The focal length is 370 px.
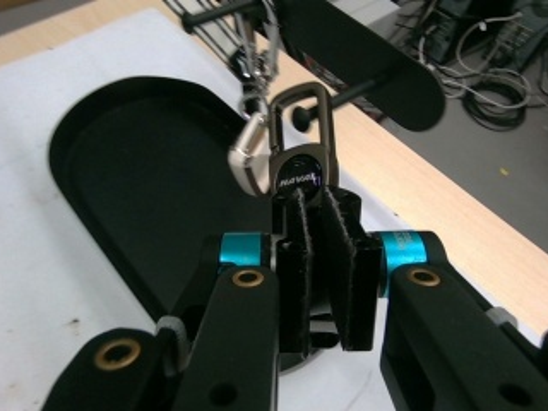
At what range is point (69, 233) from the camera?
0.297 metres

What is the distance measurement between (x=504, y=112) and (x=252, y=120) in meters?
1.358

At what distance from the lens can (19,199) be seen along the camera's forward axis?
31.2cm

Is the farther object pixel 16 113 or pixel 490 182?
pixel 490 182

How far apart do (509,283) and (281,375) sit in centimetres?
20.6

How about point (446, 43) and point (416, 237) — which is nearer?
point (416, 237)

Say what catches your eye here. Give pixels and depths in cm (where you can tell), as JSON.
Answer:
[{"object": "black oval tray", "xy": [124, 189], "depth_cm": 31.8}, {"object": "dark metal carabiner clip", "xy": [300, 146]}]

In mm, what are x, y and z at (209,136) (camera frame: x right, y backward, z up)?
(-60, -349, 65)

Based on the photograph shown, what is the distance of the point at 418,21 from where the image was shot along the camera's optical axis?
135.4cm

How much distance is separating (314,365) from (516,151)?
4.088 feet

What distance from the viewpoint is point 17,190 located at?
31.6 cm

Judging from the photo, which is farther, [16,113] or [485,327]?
[16,113]

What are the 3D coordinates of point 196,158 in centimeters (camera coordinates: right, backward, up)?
(-7.0, -33.6, 4.3)

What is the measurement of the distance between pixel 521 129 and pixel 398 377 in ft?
4.791

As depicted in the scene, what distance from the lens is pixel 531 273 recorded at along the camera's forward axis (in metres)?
0.314

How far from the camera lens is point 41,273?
27.9 centimetres

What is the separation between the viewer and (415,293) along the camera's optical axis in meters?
0.066

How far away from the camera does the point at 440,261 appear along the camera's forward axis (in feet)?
0.270
